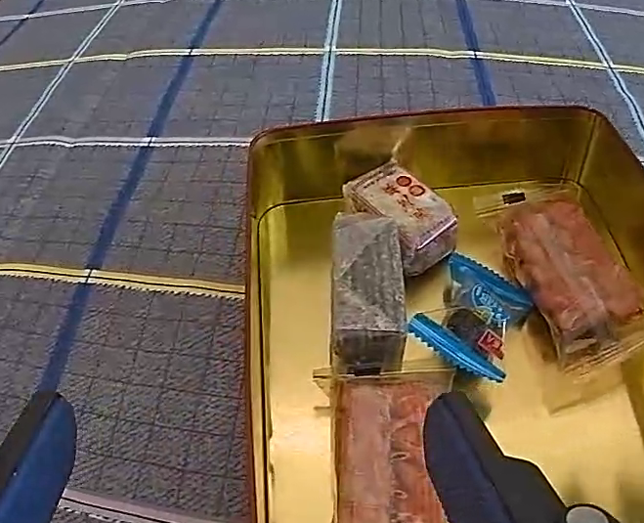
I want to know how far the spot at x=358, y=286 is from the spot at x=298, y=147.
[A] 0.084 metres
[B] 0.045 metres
[A]
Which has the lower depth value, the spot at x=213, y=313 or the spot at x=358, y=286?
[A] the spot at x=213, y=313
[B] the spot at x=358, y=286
[B]
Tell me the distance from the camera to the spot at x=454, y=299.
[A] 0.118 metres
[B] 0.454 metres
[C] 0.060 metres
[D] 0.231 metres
[D]
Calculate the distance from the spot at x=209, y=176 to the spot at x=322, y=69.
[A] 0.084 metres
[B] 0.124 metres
[B]
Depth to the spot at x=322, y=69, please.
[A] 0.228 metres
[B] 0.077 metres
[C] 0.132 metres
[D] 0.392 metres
[D]
